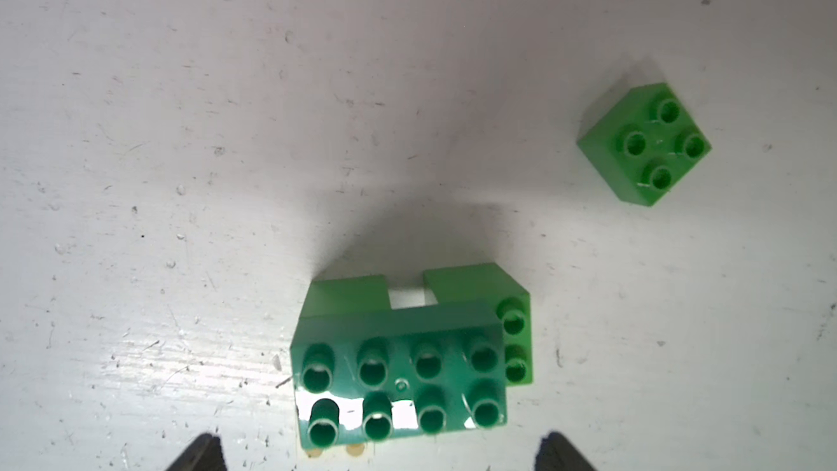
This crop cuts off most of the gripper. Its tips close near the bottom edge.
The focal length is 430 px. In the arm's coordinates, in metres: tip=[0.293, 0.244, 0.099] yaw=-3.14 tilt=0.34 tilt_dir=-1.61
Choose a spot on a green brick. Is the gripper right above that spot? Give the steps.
Green brick: at (395, 373)
Going straight down, the gripper lands at: (383, 391)
Offset right in the image ≈ 0.004 m
Offset up in the image ≈ 0.003 m
Image right, in the arm's axes = (cos(yaw), sin(yaw)) = (cos(-3.14), sin(-3.14)) = (-1.000, -0.002)
Image up, in the arm's axes = (-sin(yaw), cos(yaw)) = (0.002, -1.000)
Move = offset right × image right + offset up × image up = 0.004 × (-1.000, -0.002) + 0.003 × (0.002, -1.000) = (-0.004, -0.003) m
Target = tip + move = (0.293, 0.244) + (-0.004, -0.003) = (0.289, 0.241) m
Length of the move = √((-0.004)² + (-0.003)²) = 0.005 m
Lined up (within 0.02 m)? 0.005 < 0.02, so yes
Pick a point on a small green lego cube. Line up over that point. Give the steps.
Small green lego cube: at (645, 143)
Going straight down, the gripper lands at: (383, 391)
Offset right in the image ≈ 0.097 m
Offset up in the image ≈ 0.066 m
Image right, in the arm's axes = (cos(yaw), sin(yaw)) = (cos(-3.14), sin(-3.14)) = (-1.000, -0.002)
Image up, in the arm's axes = (-sin(yaw), cos(yaw)) = (0.002, -1.000)
Move = offset right × image right + offset up × image up = 0.097 × (-1.000, -0.002) + 0.066 × (0.002, -1.000) = (-0.097, -0.066) m
Target = tip + move = (0.293, 0.244) + (-0.097, -0.066) = (0.196, 0.178) m
Length of the move = √((-0.097)² + (-0.066)²) = 0.117 m
Lined up before moving (within 0.02 m)? 0.117 ≥ 0.02, so no
